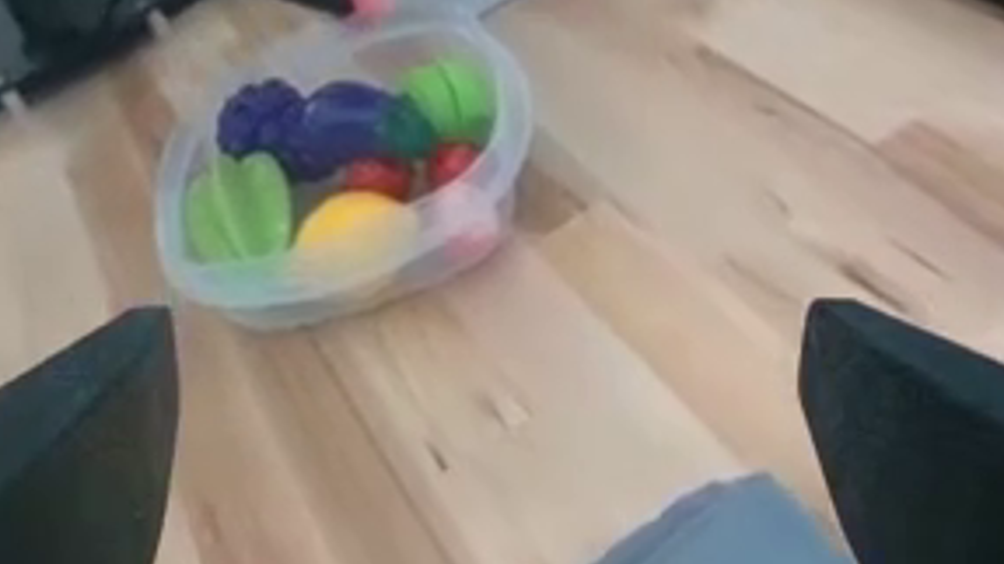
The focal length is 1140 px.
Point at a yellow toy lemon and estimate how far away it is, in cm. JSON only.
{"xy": [355, 236], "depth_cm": 45.6}
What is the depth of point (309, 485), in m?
0.425
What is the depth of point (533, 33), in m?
0.603
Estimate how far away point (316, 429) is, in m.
0.445
